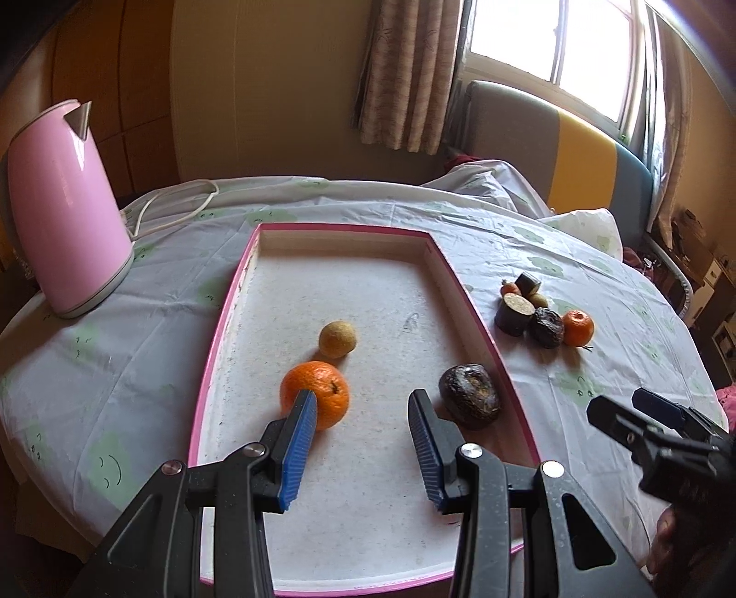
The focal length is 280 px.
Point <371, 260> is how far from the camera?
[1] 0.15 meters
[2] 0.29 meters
[2] 0.29 meters

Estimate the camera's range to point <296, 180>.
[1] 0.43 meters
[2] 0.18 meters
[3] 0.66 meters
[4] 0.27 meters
[1] 0.43 meters

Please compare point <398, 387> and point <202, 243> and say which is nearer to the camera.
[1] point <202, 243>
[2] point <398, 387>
[2] point <398, 387>

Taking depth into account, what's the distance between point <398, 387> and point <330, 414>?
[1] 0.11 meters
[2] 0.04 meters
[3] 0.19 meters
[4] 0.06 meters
[4] 0.06 meters

